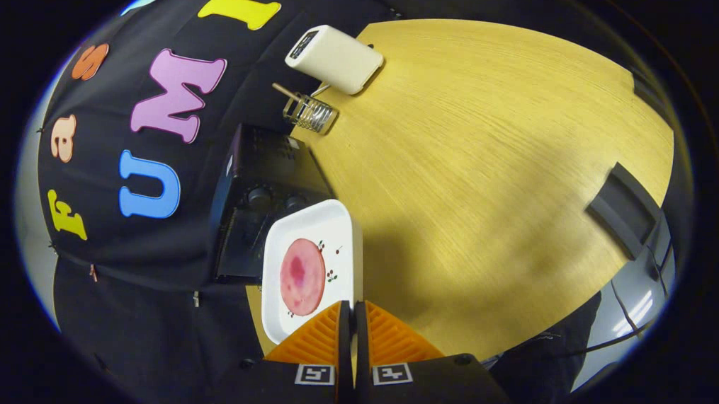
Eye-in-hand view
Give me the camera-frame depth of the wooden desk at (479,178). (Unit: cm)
25.2 centimetres
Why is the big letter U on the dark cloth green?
It isn't green; it's blue.
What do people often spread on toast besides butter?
Jam or honey
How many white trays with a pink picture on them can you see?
There is one white tray with a pink picture.
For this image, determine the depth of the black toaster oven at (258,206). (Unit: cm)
34.2 centimetres
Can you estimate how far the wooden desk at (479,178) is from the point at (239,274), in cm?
51.3 centimetres
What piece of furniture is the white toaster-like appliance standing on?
Table
